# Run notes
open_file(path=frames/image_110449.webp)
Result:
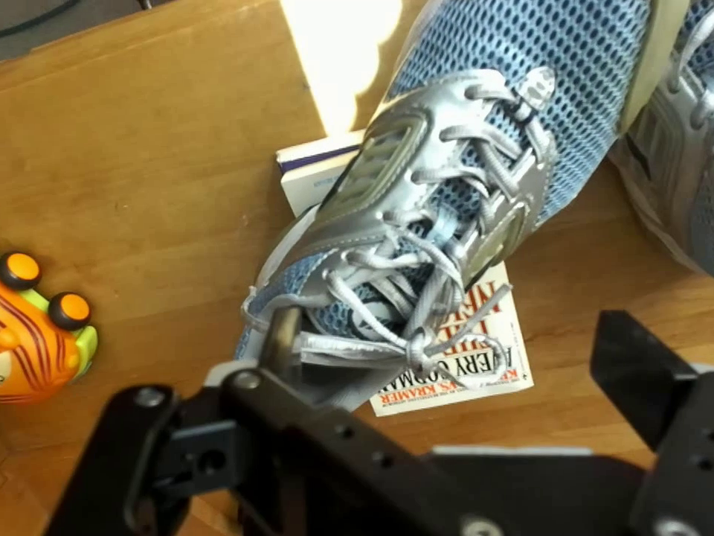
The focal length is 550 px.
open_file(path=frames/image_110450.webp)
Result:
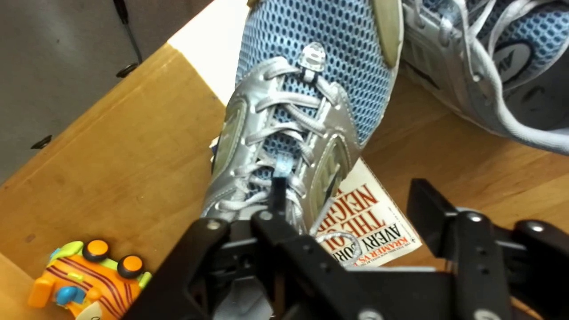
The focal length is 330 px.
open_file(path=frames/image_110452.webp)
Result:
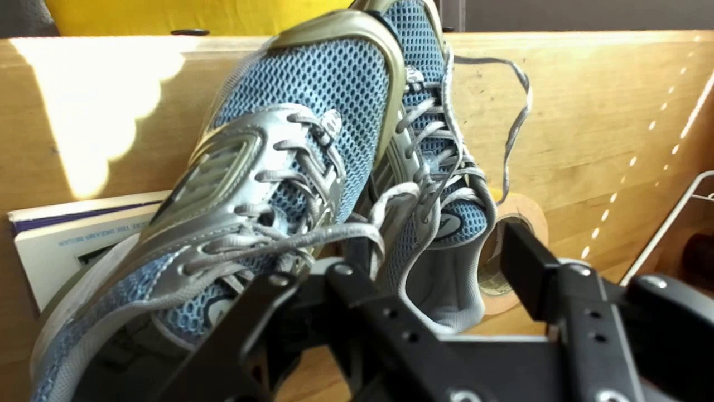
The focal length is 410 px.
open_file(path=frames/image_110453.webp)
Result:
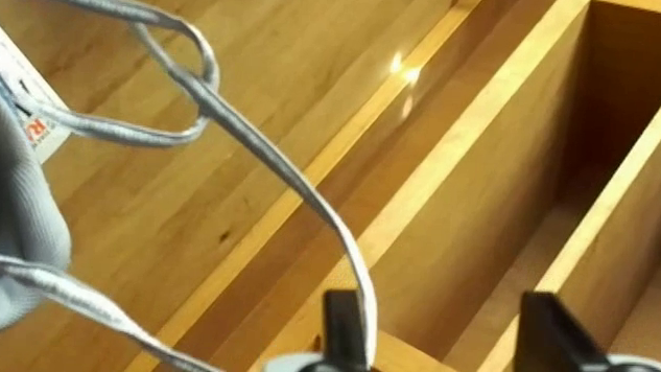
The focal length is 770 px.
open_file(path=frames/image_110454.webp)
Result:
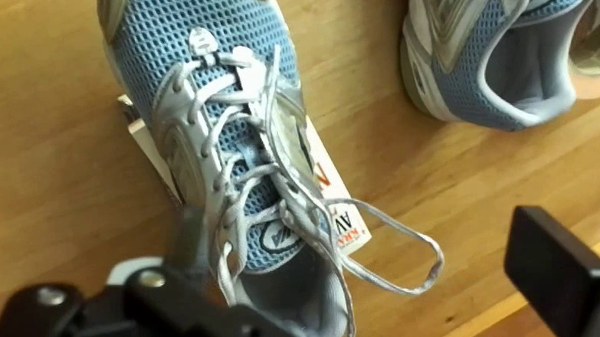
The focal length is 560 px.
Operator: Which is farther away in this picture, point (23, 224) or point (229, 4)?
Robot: Point (23, 224) is further.
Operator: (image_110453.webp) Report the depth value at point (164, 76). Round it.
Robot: 17 in or so.
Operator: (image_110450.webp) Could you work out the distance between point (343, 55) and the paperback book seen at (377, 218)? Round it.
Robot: Around 6 in, point to point.
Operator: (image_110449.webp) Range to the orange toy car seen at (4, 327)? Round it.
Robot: It's 14 in away.
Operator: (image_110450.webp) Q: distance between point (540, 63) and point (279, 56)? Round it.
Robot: Close to 5 in.
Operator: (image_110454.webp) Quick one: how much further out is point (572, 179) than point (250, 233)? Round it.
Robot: Around 11 in, I think.
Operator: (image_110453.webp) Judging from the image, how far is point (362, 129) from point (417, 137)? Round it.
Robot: Roughly 2 in.
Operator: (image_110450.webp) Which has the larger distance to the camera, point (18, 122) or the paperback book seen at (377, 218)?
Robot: It's point (18, 122).
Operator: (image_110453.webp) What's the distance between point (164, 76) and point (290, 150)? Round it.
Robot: I'd say 5 in.
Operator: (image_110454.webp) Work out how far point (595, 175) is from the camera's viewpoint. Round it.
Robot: I'd say 23 in.
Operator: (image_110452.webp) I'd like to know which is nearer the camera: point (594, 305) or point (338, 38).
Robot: Looks like point (594, 305).
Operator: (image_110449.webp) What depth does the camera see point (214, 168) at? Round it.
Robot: 14 in from the camera.
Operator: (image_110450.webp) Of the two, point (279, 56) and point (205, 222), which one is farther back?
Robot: The farther one is point (279, 56).
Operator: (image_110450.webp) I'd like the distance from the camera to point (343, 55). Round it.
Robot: Approximately 7 in.
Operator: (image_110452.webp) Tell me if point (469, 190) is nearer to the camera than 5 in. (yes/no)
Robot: no
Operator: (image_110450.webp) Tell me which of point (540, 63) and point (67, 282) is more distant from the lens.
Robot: Point (67, 282) is farther.
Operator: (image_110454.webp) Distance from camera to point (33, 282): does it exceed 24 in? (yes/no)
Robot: no
